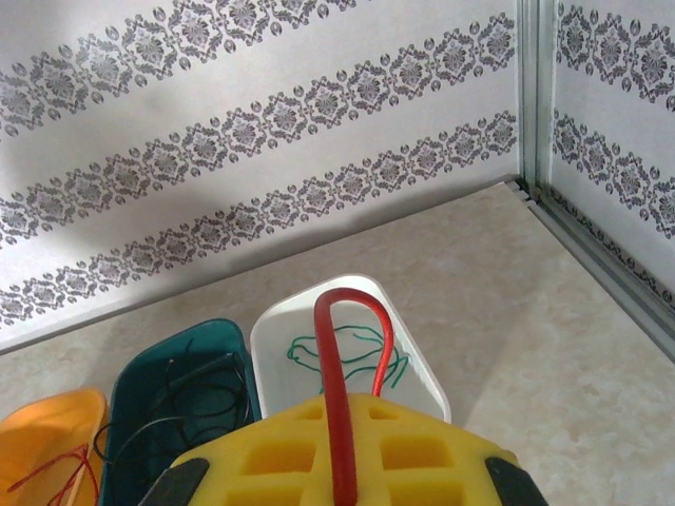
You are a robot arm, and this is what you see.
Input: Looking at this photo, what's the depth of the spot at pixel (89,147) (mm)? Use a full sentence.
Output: Along the camera's viewing axis, the spot at pixel (89,147) is 547 mm out.
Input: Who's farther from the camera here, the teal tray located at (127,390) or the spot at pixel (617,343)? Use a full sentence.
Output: Of the teal tray located at (127,390) and the spot at pixel (617,343), the one sitting further away is the teal tray located at (127,390).
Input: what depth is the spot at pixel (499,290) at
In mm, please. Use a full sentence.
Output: From the lens, the spot at pixel (499,290) is about 503 mm away.
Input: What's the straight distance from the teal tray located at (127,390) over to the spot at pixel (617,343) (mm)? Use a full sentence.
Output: In the real scene, the teal tray located at (127,390) and the spot at pixel (617,343) are separated by 541 mm, point to point.
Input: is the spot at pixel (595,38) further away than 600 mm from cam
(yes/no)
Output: No
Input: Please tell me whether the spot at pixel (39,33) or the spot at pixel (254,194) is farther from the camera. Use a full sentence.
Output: Between the spot at pixel (254,194) and the spot at pixel (39,33), the one that lies farther from the camera is the spot at pixel (254,194).
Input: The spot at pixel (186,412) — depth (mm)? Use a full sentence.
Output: The spot at pixel (186,412) lies at roughly 503 mm from the camera.
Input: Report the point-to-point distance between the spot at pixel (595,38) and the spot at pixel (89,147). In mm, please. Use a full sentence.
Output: In the real scene, the spot at pixel (595,38) and the spot at pixel (89,147) are separated by 627 mm, point to point.
